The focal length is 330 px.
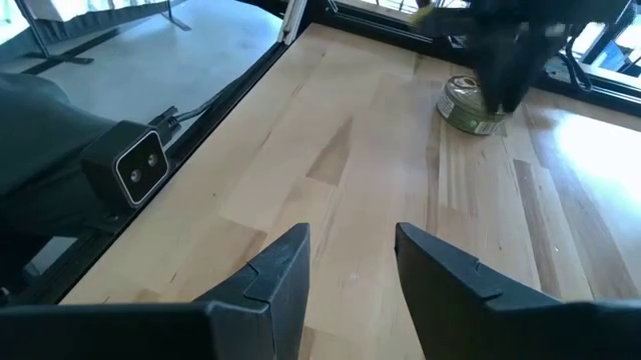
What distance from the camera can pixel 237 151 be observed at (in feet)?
0.996

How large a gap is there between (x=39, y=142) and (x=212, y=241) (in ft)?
1.166

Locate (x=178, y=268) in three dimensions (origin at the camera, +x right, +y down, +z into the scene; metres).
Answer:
(-0.100, 0.058, 0.216)

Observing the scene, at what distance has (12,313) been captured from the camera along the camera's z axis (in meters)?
0.034

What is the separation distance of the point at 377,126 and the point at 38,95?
487 millimetres

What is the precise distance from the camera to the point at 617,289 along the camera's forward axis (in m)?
0.271

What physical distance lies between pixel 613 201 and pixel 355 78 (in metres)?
0.333

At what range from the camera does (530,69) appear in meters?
0.291

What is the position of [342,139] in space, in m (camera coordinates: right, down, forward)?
(0.015, -0.045, 0.344)

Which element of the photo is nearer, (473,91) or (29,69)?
(473,91)

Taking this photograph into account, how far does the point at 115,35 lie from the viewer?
201.6cm

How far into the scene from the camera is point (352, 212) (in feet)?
0.912

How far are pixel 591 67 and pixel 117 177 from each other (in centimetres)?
72.7

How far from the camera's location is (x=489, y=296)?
6.0cm

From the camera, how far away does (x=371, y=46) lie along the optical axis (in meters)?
0.526

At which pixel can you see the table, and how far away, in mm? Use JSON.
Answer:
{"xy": [351, 254], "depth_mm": 248}

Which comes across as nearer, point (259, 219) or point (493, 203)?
point (259, 219)
